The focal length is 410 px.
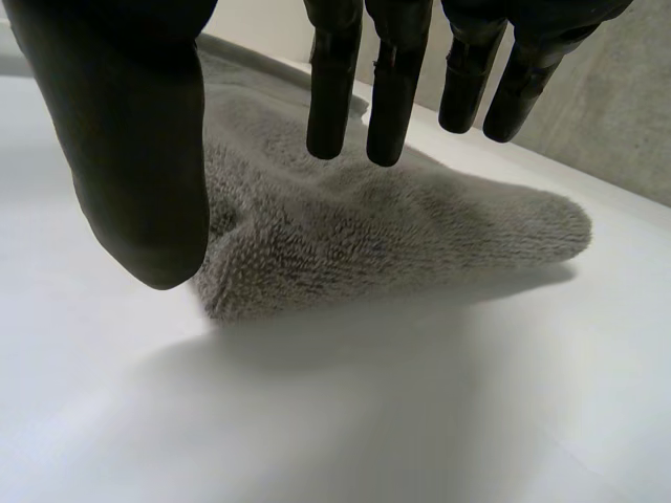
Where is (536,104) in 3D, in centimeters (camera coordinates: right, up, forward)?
(31.3, 22.1, 62.8)

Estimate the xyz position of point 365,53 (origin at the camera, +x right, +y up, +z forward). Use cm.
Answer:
(6.9, 40.2, 85.1)

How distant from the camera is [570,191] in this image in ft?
1.573

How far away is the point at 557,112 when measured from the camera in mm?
608

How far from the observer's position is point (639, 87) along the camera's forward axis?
534 mm

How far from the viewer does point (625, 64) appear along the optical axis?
54.0 cm

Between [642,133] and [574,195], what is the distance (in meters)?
0.178

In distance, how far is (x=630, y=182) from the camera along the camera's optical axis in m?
0.557

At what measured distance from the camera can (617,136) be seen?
1.839ft

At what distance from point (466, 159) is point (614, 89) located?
0.260m

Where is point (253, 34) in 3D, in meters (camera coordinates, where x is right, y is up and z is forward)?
(-0.158, 0.430, 0.824)

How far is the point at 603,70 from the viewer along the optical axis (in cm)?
55.8

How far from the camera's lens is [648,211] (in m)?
0.485

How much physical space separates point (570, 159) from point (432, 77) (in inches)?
11.27

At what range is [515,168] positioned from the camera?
1.672ft
